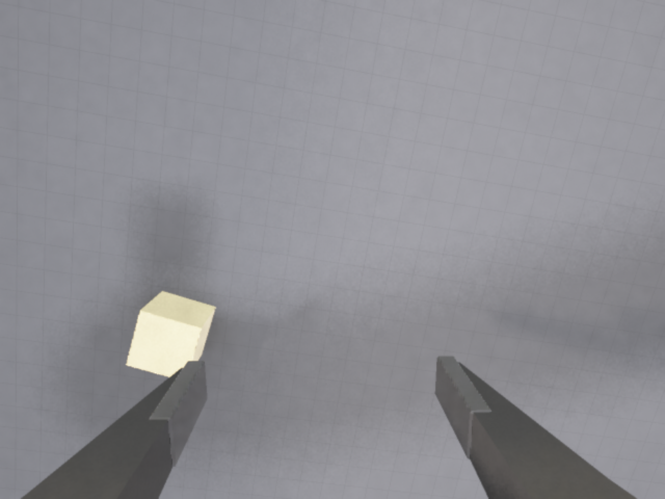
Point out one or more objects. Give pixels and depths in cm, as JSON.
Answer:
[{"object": "block", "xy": [169, 334], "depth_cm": 21.2}]

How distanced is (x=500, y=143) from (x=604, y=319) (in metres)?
0.130

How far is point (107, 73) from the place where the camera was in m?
0.213

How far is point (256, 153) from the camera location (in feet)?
0.737

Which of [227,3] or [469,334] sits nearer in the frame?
[227,3]

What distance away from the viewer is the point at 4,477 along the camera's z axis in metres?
0.262

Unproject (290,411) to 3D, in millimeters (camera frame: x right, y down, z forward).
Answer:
(-27, 103, 260)

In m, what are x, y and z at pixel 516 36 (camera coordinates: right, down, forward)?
(0.098, -0.113, 0.217)

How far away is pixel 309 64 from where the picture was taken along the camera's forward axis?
0.216 metres

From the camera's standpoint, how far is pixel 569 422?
10.65 inches

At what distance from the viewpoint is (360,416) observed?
0.263 metres

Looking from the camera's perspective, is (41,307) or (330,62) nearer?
(330,62)

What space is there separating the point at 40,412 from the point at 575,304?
338 millimetres

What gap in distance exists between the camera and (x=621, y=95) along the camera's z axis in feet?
0.742

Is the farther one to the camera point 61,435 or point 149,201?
point 61,435

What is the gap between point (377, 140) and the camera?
22.6 cm

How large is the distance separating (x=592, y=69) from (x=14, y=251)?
33.7 cm

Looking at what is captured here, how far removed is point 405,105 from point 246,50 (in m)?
0.089
